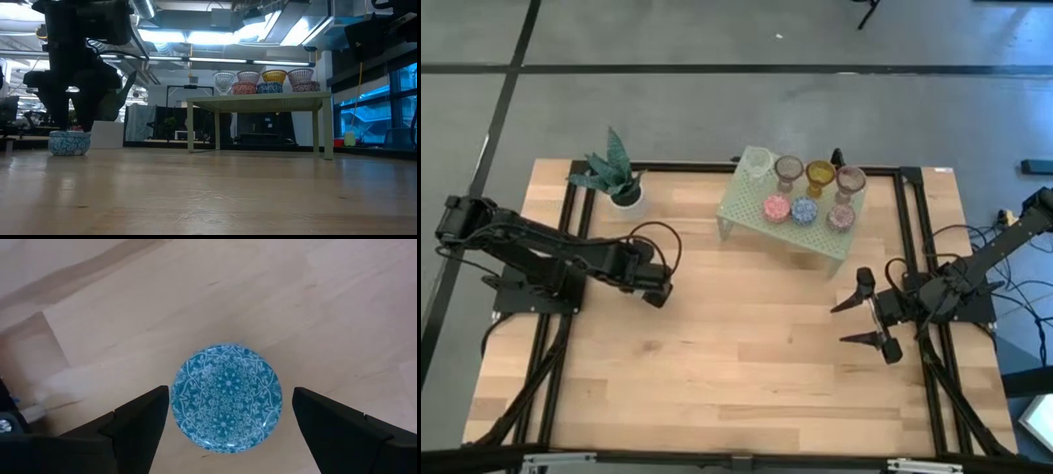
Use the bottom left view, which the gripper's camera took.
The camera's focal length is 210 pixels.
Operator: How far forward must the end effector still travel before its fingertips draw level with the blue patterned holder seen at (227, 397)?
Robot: about 0.5 cm
